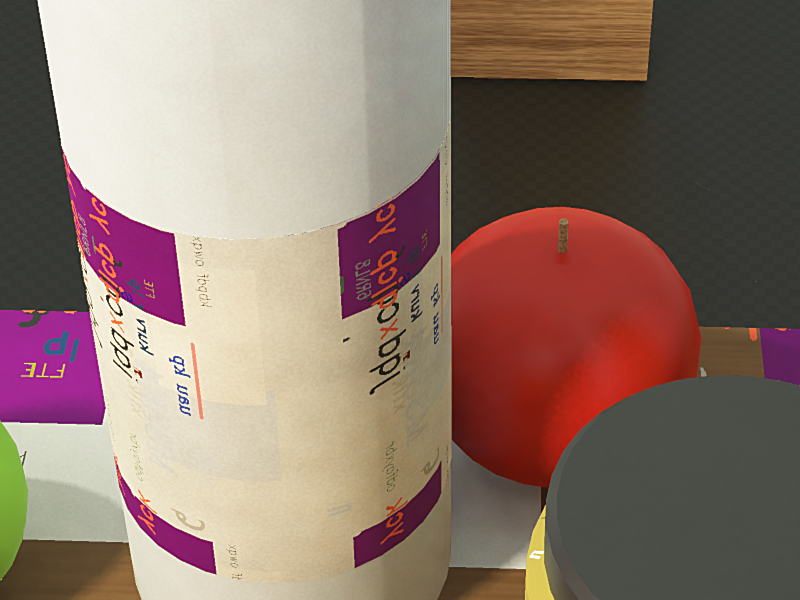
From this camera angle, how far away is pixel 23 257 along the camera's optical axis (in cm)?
181.4

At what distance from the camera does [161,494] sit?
506 mm

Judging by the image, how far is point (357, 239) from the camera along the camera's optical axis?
44.4 cm

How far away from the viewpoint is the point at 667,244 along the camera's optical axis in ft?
5.945

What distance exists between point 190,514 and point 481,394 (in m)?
0.089

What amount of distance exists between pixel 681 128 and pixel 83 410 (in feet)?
4.512

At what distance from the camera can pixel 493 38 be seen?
1.949m

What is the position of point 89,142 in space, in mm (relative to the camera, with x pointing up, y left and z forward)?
(33, 65, 435)

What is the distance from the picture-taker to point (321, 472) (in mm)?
488

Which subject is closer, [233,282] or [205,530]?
[233,282]

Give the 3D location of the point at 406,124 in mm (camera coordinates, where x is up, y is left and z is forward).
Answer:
(37, -1, 434)

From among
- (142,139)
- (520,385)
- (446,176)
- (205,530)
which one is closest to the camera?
(142,139)

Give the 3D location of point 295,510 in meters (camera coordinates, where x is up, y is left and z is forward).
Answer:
(-0.050, 0.025, 0.496)

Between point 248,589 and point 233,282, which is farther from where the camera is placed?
point 248,589

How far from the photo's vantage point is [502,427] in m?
0.548

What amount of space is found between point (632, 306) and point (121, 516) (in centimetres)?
15.6

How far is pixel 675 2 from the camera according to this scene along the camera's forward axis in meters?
2.071

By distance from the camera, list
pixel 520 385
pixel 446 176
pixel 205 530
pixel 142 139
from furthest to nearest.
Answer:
1. pixel 520 385
2. pixel 205 530
3. pixel 446 176
4. pixel 142 139

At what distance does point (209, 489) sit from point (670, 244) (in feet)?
4.434

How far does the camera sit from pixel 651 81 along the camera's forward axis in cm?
197.9

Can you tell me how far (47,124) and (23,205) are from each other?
0.116 meters

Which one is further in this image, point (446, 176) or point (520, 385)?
point (520, 385)

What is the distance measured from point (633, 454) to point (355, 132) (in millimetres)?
88
